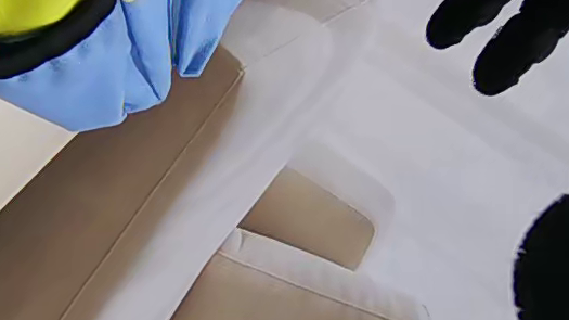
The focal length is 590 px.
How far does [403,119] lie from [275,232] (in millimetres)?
220

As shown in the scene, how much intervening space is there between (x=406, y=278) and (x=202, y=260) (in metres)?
0.21

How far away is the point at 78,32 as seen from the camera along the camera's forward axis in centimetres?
18.7

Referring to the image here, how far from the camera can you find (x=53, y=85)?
20.4 centimetres

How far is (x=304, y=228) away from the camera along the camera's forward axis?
58.9cm

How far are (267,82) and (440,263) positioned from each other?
267 millimetres

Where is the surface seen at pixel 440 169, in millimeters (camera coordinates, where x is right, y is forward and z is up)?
(174, 674, -11)

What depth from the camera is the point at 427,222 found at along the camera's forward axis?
0.64 metres

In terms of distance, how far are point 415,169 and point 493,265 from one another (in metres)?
0.13

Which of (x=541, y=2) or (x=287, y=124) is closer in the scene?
(x=541, y=2)

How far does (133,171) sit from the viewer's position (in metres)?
0.56

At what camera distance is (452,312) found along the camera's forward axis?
59.3 cm

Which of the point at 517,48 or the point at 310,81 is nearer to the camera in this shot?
the point at 517,48

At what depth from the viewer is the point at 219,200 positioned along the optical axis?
573 mm

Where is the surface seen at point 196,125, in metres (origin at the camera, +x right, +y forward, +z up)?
(-0.090, 0.601, 0.035)

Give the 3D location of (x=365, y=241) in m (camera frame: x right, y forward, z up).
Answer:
(0.081, 0.600, -0.082)

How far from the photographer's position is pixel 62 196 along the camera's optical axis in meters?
0.53

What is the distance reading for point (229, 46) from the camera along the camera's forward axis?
662 millimetres

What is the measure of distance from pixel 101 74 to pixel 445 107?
1.865 ft

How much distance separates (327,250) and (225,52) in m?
0.24
